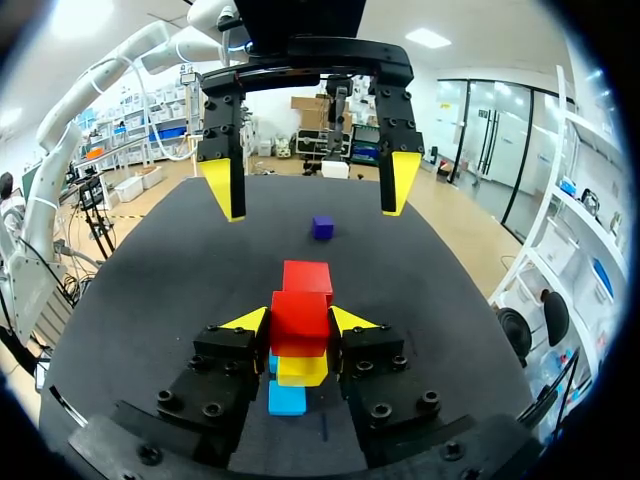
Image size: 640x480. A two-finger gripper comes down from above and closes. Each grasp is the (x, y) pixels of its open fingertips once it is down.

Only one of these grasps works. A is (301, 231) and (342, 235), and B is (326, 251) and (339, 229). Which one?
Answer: A

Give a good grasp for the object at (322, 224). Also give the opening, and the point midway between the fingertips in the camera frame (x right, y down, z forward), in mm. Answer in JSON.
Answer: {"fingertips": [[307, 231], [336, 230]], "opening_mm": 53, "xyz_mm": [27, -5, 378]}

